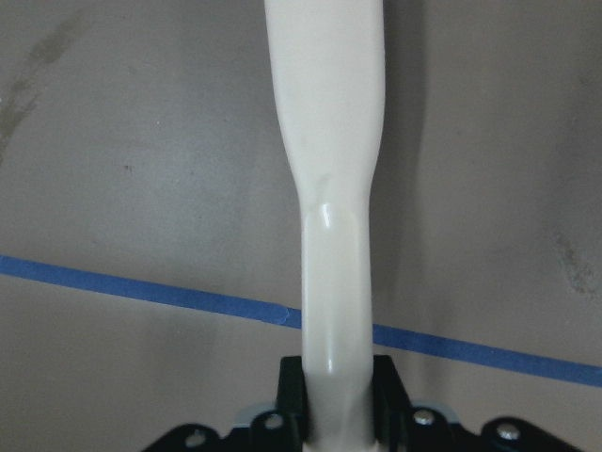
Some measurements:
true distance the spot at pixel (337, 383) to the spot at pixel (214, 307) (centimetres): 9.2
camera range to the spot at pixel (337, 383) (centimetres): 14.4
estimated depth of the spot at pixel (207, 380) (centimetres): 22.4
